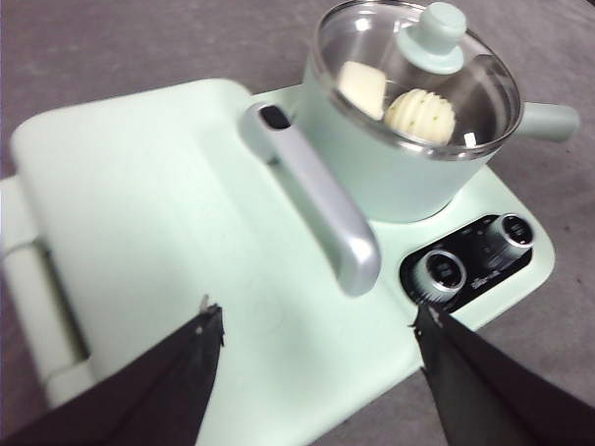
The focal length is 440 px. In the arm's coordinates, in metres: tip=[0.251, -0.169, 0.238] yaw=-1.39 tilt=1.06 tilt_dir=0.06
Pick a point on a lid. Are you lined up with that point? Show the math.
Lid: pixel (419, 94)
Where the gripper would land if lowered vertically: (269, 435)
Gap right in the picture ≈ 0.095 m
Gap up in the picture ≈ 0.236 m
Picture right, in the arm's axes = (cos(yaw), sin(yaw)) = (cos(-1.39), sin(-1.39)) = (0.180, -0.984)
Picture up, in the arm's axes = (-sin(yaw), cos(yaw)) = (0.984, 0.180)
Move = gap right × picture right + gap up × picture up = 0.095 × (0.180, -0.984) + 0.236 × (0.984, 0.180) = (0.249, -0.051) m
Target = tip + move = (0.251, -0.169) + (0.249, -0.051) = (0.500, -0.220) m
Length of the move = √(0.249² + (-0.051)²) = 0.254 m
Lined up (within 0.02 m)? 0.254 ≥ 0.02, so no
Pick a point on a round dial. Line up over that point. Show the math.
Round dial: pixel (439, 274)
Where the gripper would land if lowered vertically: (269, 435)
Gap right in the picture ≈ 0.112 m
Gap up in the picture ≈ 0.109 m
Picture right, in the arm's axes = (cos(yaw), sin(yaw)) = (cos(-1.39), sin(-1.39)) = (0.180, -0.984)
Picture up, in the arm's axes = (-sin(yaw), cos(yaw)) = (0.984, 0.180)
Move = gap right × picture right + gap up × picture up = 0.112 × (0.180, -0.984) + 0.109 × (0.984, 0.180) = (0.127, -0.091) m
Target = tip + move = (0.251, -0.169) + (0.127, -0.091) = (0.378, -0.260) m
Length of the move = √(0.127² + (-0.091)²) = 0.156 m
Already lined up (within 0.02 m)? 0.156 ≥ 0.02, so no
